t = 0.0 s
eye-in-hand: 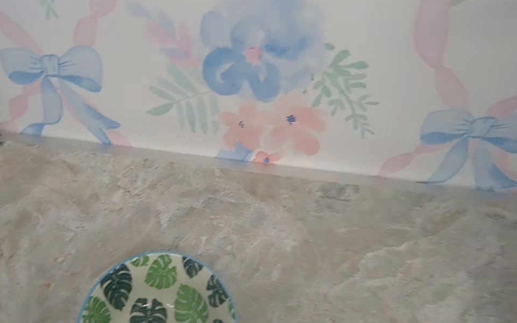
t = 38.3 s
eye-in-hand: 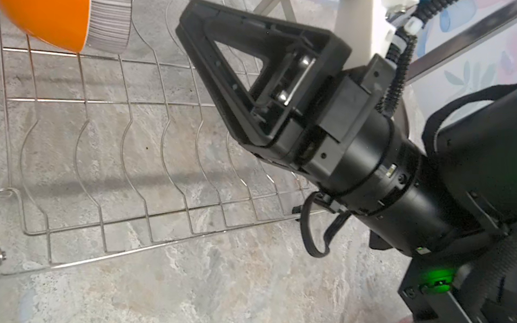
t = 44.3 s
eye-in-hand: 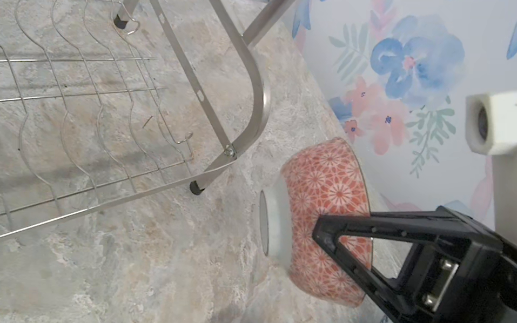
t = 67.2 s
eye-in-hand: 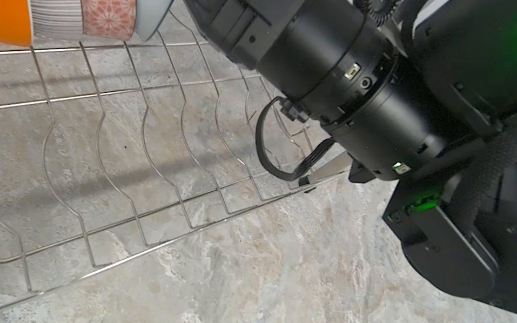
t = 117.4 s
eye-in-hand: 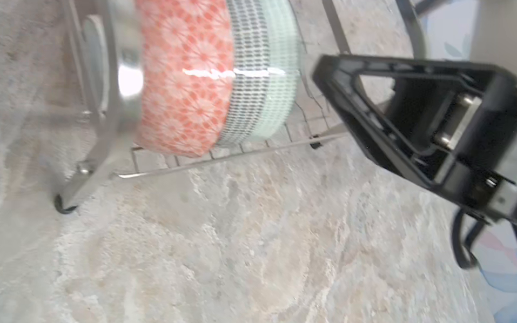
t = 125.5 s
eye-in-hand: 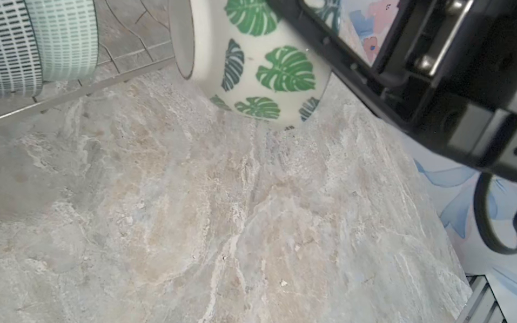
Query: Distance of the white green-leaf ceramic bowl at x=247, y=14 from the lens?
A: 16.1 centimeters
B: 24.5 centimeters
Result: A
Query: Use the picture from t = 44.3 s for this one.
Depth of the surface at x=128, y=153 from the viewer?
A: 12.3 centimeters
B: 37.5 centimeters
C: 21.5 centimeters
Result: B
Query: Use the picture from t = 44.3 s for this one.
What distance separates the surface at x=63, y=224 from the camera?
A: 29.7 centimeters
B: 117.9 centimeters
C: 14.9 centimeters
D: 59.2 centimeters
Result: A
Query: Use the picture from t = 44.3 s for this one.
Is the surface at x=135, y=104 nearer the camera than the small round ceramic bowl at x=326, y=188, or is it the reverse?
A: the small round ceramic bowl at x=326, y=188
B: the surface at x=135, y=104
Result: A
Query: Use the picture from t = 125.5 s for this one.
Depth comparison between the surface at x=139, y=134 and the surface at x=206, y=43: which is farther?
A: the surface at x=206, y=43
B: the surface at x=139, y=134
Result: B
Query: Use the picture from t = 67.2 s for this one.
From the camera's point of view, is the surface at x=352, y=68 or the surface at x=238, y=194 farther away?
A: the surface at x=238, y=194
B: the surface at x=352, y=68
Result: A
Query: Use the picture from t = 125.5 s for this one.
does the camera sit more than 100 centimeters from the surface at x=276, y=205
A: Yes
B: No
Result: B
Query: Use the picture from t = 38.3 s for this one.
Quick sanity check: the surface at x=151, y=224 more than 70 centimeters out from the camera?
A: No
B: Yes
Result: A
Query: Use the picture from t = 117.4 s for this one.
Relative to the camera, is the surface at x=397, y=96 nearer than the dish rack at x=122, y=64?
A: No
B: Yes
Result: A
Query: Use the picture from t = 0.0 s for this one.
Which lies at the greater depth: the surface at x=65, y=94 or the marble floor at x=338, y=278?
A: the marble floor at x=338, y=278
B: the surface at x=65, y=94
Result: B
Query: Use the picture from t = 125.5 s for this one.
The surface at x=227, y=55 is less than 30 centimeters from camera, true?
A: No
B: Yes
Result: B
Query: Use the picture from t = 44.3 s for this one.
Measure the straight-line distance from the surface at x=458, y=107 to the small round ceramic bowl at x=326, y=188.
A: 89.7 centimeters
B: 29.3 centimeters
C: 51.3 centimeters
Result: C
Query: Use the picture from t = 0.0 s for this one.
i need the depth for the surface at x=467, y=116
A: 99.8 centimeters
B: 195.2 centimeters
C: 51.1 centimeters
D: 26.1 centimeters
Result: C
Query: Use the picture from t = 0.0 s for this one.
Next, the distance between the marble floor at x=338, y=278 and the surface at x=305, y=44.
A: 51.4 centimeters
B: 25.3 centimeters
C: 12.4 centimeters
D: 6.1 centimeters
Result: B
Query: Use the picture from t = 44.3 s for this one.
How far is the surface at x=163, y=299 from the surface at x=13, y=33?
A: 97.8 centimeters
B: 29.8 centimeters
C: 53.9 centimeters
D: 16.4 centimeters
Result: B
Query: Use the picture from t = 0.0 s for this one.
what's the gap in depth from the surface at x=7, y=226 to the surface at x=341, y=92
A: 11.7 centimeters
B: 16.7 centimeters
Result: A
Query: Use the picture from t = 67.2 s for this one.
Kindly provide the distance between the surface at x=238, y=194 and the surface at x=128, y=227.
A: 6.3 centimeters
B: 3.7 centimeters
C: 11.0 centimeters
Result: C
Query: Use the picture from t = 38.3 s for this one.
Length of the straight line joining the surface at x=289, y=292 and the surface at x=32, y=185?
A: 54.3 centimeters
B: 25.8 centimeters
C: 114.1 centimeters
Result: B
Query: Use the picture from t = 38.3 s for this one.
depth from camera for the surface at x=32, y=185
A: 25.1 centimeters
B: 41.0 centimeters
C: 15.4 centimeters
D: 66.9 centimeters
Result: A
